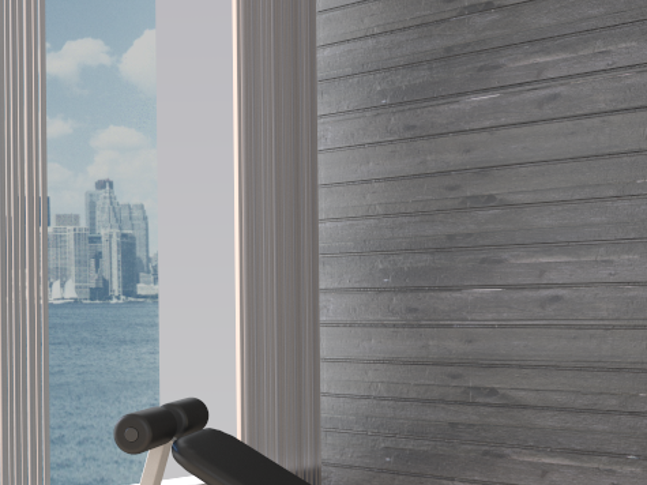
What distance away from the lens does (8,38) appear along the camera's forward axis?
13.1ft

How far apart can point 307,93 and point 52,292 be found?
28.7 m

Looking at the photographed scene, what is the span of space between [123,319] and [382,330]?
1171 inches

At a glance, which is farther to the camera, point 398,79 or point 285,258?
point 285,258

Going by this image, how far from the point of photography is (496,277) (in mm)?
3936

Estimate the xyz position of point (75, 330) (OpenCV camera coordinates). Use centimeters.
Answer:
(-685, 242, 3289)

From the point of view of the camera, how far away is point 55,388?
107 feet

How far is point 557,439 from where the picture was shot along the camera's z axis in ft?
12.4

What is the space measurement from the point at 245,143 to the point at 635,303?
70.6 inches

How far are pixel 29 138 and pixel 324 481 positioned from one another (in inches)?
63.6

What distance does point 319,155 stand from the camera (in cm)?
444

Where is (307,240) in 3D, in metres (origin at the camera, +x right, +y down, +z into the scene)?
(-0.07, -0.01, 5.08)

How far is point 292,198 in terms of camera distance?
16.4 ft

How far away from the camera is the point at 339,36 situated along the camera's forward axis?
4395 mm

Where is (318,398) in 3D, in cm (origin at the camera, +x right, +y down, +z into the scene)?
(-2, 66, 509)

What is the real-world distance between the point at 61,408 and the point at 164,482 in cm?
2896

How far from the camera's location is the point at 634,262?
364 cm

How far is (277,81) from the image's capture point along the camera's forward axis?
497 centimetres

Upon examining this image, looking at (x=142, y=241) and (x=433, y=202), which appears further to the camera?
(x=142, y=241)

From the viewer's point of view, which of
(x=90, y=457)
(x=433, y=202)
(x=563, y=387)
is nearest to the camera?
(x=563, y=387)

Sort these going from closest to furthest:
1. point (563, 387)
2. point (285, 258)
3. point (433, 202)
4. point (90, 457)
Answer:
point (563, 387), point (433, 202), point (285, 258), point (90, 457)

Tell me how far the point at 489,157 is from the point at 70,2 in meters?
31.0

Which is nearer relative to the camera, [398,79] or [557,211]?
[557,211]
